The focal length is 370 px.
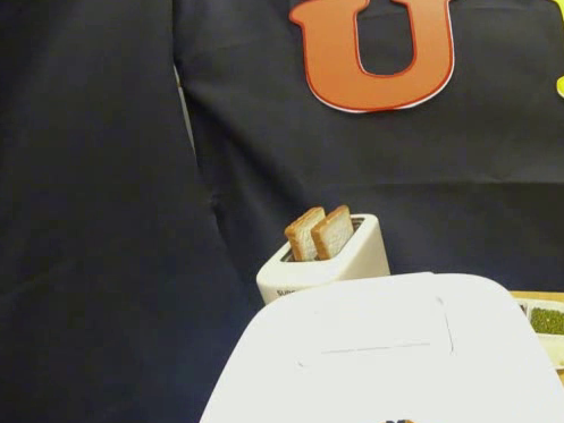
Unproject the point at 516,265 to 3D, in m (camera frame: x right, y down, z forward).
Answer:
(0.409, 0.101, 0.532)

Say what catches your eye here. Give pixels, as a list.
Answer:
- white rice cooker (388, 369)

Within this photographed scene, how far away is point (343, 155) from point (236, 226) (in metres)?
0.290

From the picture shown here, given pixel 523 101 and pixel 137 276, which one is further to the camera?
pixel 137 276

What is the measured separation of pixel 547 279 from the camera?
50.6 centimetres

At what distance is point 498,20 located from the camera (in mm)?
445

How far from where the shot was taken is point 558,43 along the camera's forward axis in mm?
403

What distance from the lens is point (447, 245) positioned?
0.586 meters

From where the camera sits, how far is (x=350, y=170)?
0.634 metres

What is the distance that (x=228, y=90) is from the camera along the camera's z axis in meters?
0.691

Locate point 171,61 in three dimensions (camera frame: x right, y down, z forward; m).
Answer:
(-0.262, -0.359, 0.690)

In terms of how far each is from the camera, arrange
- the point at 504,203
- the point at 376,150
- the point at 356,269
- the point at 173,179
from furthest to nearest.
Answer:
1. the point at 173,179
2. the point at 376,150
3. the point at 504,203
4. the point at 356,269

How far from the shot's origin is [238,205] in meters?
0.776

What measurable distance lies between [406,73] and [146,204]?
0.533m

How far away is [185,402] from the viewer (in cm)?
69.8

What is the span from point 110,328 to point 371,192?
0.576m

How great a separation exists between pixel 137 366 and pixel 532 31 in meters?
0.997

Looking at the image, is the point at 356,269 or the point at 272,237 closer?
the point at 356,269
